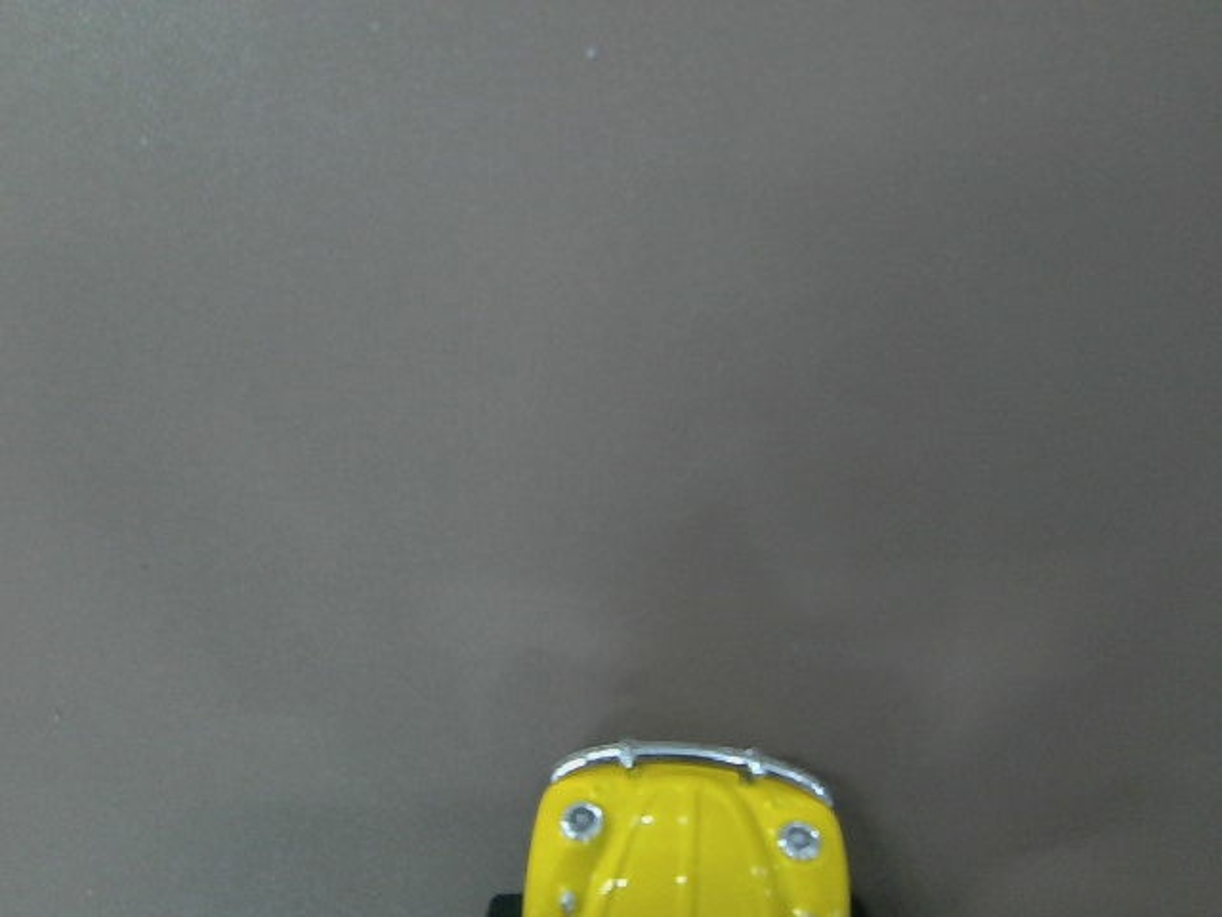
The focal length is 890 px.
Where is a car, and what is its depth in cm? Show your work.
Position in the image: (659, 830)
Edge pixels: (533, 829), (841, 829)
Span in pixels = 841 - 533 = 308 px
Physical span ~ 4.5 cm
Depth = focal length * physical span / span in pixels = 890 * 4.5 / 308 = 13.0 cm
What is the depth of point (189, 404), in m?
0.154
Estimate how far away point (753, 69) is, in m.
0.138
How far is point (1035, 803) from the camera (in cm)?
14.8
